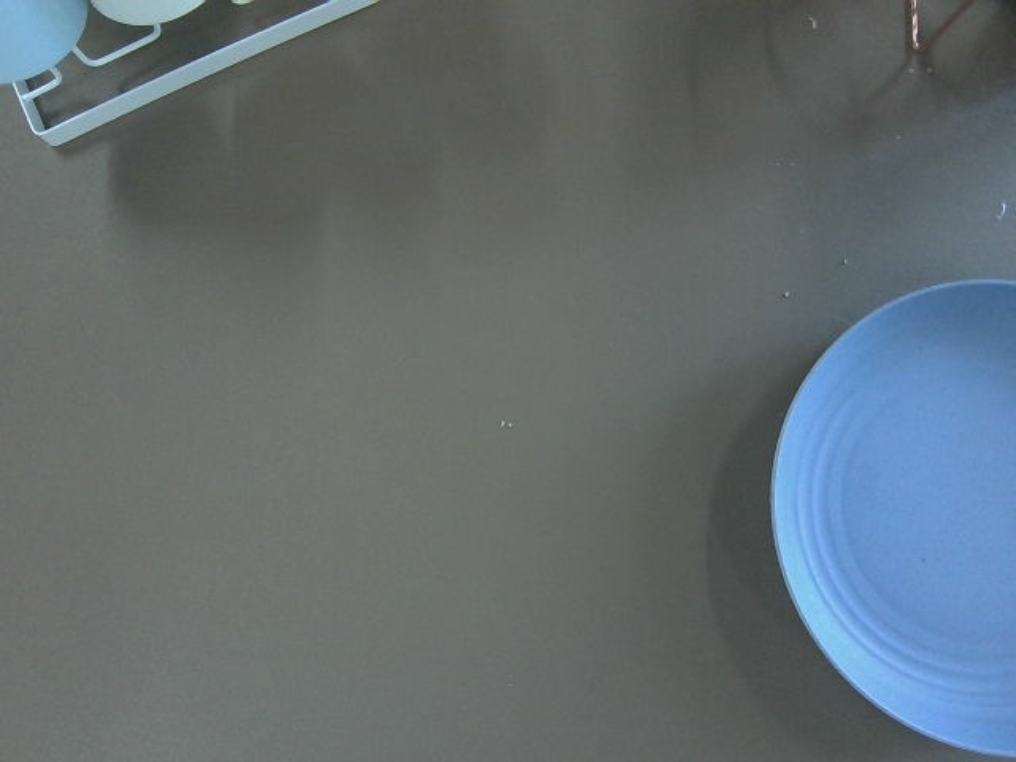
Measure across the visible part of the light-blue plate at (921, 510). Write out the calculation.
Real span ~ 19.9 cm
Opposite edges: (892, 300), (892, 718)
Span in pixels = 718 - 300 = 418 px
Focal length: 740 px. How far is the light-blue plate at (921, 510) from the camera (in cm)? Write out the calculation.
Depth = focal length * real span / span in pixels = 740 * 19.9 / 418 = 35.2 cm
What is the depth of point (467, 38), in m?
0.41
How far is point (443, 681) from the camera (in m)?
0.37
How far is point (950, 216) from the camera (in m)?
0.40
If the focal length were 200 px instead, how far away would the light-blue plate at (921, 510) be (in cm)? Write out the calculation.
Depth = focal length * real span / span in pixels = 200 * 19.9 / 418 = 9.5 cm
